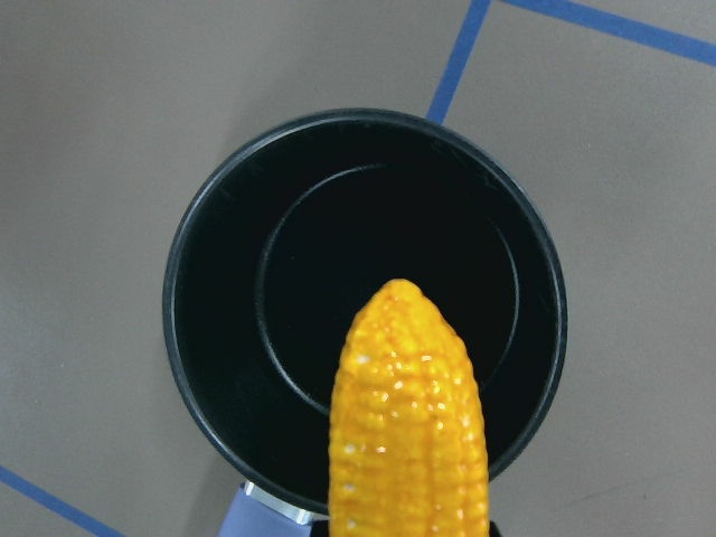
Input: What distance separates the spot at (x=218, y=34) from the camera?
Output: Depth: 12.3 inches.
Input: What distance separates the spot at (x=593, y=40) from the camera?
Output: Depth: 10.6 inches.
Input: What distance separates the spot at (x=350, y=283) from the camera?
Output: Depth: 11.7 inches.
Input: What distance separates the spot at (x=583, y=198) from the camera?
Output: Depth: 10.8 inches.
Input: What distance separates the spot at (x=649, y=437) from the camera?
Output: Depth: 10.7 inches.
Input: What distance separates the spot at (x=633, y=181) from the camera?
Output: Depth: 10.6 inches.
